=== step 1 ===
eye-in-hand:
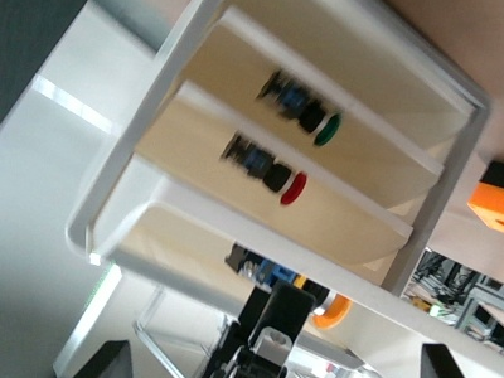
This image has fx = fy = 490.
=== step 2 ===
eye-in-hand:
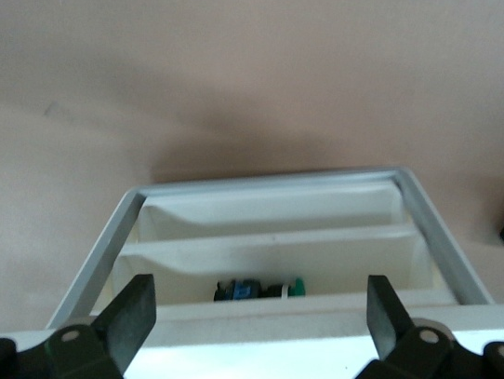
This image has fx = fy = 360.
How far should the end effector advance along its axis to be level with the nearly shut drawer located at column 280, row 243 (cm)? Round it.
13
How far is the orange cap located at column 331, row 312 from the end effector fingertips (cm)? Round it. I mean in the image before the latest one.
15
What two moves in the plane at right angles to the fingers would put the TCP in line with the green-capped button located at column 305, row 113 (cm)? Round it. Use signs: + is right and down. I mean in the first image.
(+1, -10)
